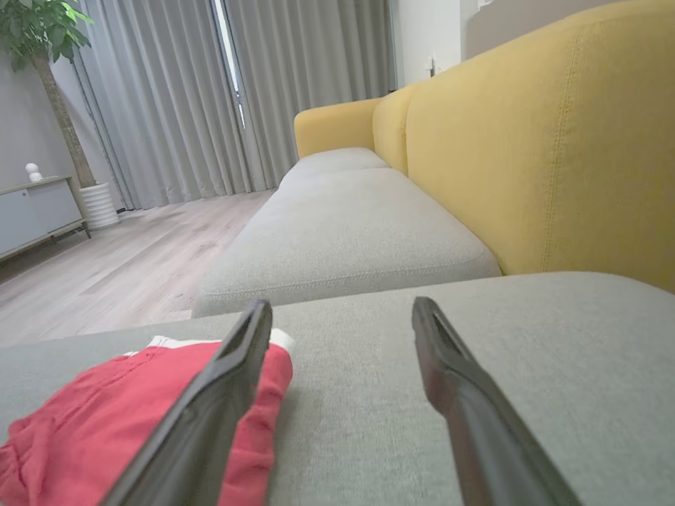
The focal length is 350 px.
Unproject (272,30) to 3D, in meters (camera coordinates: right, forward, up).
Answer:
(-0.581, 3.259, 1.982)

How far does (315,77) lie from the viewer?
337.9 cm

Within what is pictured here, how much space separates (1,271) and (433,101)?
2.869 meters

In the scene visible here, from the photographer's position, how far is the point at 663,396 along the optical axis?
22.7 centimetres

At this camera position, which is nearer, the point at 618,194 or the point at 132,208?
the point at 618,194

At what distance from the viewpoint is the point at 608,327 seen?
12.25 inches

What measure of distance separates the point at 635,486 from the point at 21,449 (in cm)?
34.0

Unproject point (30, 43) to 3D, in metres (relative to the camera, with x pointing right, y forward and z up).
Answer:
(-2.260, 2.586, 1.545)

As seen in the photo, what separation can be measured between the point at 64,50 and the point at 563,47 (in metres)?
3.369

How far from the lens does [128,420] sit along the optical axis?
0.643 feet

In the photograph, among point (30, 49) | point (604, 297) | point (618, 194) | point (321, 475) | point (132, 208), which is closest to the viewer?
point (321, 475)

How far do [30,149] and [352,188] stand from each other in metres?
2.965

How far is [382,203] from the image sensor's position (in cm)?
89.4

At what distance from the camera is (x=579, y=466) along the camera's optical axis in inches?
7.39

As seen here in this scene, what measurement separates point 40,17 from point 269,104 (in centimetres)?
176.3

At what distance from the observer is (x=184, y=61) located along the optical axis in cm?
333.0

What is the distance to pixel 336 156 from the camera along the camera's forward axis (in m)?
2.246

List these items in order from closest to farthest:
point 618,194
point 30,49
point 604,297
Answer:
point 604,297, point 618,194, point 30,49

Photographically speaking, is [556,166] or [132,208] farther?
[132,208]

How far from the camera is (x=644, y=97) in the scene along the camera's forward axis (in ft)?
1.476

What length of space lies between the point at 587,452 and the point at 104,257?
2.566 metres

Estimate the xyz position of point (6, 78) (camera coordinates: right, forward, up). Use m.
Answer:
(-2.454, 2.587, 1.300)
